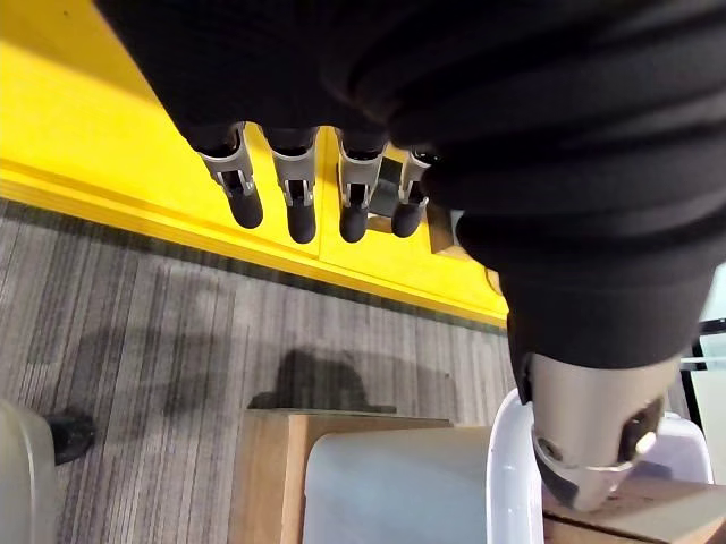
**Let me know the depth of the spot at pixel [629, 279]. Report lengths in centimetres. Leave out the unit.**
5.7

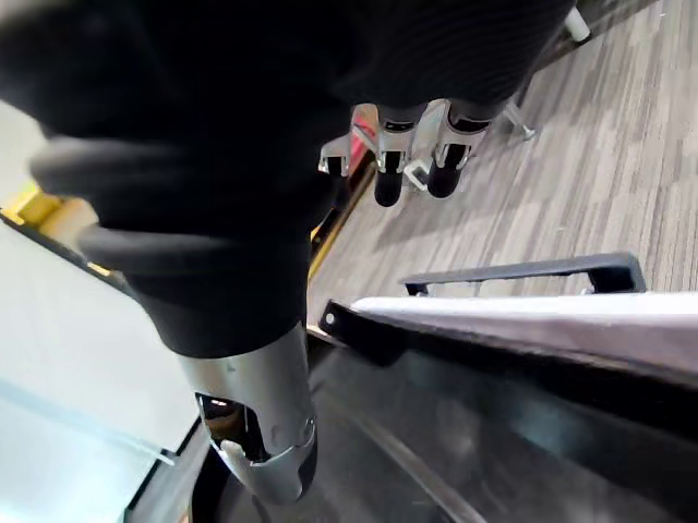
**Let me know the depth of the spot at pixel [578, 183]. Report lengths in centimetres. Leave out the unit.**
90.2

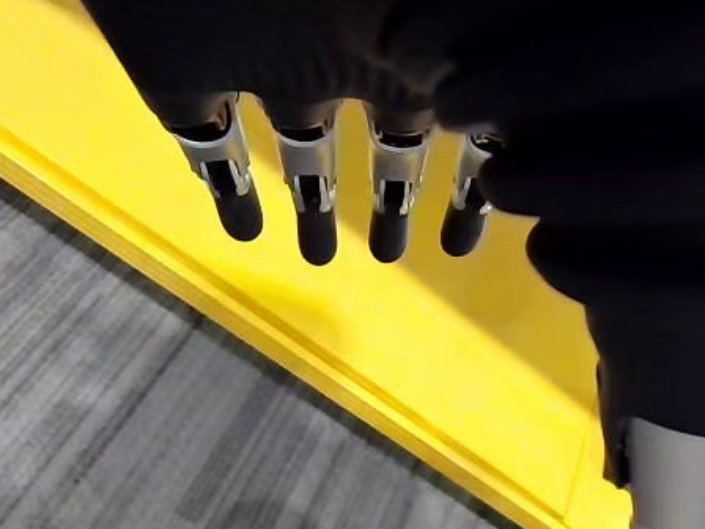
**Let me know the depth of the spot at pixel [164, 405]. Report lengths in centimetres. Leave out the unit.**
56.0

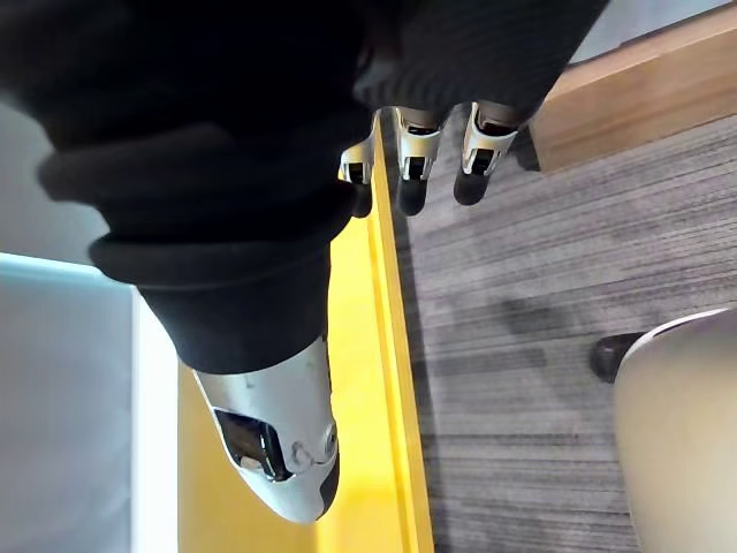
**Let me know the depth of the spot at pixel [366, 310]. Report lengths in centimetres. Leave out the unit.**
50.2

